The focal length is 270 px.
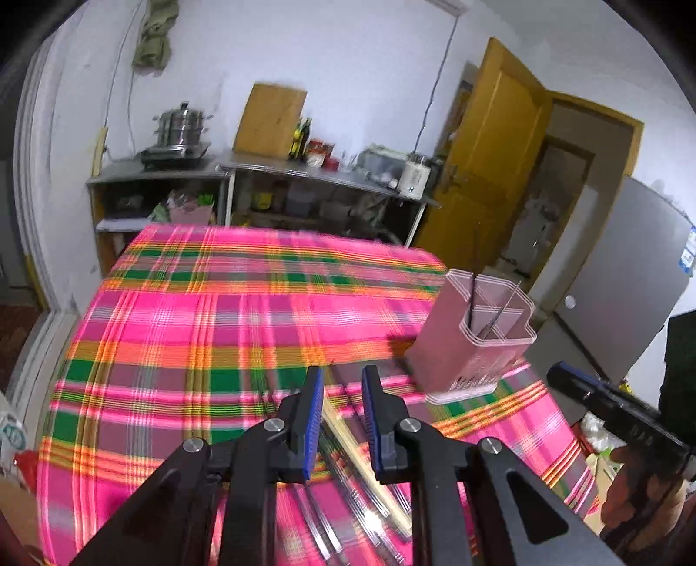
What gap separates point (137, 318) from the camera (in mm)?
282

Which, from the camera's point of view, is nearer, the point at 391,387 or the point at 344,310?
the point at 391,387

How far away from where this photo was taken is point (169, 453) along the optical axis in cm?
18.1

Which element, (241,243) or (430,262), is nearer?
(241,243)

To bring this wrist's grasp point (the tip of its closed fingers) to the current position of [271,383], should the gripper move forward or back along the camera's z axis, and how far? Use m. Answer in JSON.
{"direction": "forward", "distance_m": 0.154}

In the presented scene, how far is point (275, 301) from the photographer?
15.54 inches

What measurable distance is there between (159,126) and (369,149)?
45.79 inches

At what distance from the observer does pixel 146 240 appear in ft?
1.400

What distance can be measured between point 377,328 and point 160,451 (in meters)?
0.337

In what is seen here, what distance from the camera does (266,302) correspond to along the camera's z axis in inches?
15.25

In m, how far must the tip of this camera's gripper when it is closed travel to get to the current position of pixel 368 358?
0.230

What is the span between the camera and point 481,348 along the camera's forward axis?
26.8 centimetres

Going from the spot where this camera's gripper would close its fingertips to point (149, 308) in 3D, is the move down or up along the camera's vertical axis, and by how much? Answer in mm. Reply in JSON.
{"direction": "up", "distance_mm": 29}

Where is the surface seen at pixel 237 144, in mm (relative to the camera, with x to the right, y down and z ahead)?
(-617, -916, 1245)

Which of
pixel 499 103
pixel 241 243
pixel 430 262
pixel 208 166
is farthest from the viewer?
pixel 499 103

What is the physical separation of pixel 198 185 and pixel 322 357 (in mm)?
1131

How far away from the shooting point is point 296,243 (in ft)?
1.878

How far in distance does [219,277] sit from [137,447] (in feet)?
0.974

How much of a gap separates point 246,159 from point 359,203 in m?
0.756

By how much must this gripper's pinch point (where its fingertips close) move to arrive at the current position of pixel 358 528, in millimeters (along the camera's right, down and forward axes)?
(12, 168, 49)

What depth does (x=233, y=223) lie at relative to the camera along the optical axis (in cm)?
142.9

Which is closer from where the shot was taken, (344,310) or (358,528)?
(358,528)

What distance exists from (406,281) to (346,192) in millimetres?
1205

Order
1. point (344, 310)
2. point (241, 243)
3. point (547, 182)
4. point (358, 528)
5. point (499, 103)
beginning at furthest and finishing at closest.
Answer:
point (547, 182)
point (499, 103)
point (241, 243)
point (344, 310)
point (358, 528)

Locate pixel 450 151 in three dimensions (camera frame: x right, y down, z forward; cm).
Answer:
(62.6, -91.2, 131.4)

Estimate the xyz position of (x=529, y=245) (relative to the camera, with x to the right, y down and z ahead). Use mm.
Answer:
(2806, -896, 3309)

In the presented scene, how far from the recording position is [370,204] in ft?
5.366
